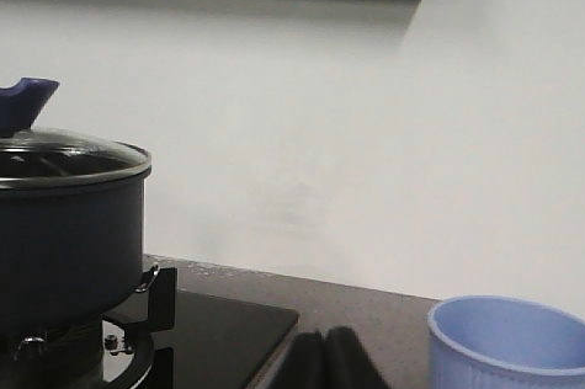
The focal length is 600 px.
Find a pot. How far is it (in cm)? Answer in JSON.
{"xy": [36, 211], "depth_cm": 31.0}
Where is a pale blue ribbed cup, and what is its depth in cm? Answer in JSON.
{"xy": [528, 347], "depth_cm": 31.5}
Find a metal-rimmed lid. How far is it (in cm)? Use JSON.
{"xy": [3, 155], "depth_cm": 37.3}
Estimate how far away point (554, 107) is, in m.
0.55
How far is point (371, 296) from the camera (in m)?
0.58
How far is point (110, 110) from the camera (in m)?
0.64
